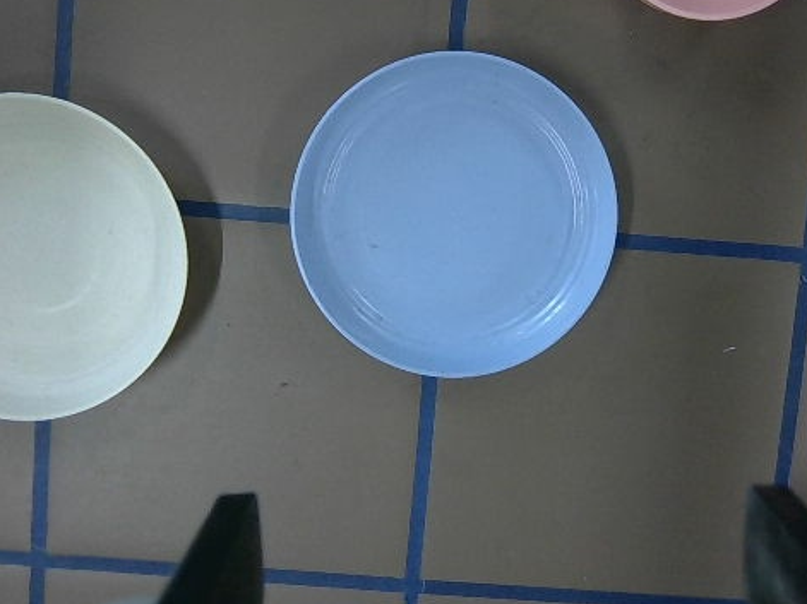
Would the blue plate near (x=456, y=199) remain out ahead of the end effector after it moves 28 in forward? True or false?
False.

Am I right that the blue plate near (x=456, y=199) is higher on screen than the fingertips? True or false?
True.

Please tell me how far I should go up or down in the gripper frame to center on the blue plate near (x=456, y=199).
1.3 in up.

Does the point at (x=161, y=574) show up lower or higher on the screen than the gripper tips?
Lower.

